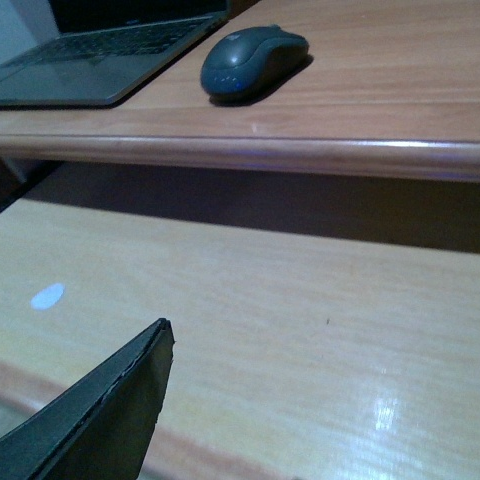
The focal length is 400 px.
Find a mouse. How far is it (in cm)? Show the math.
Position in the image: (253, 59)
Endpoints: (204, 89), (294, 34)
Size in pixels = √((294 − 204)² + (89 − 34)²) = 105 px
Real size ≈ 8.1 cm
Depth = focal length × real size / size in pixels = 400 × 8.1 / 105 = 30.9 cm
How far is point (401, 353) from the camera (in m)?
0.217
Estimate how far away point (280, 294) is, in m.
0.266
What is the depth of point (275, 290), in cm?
26.9
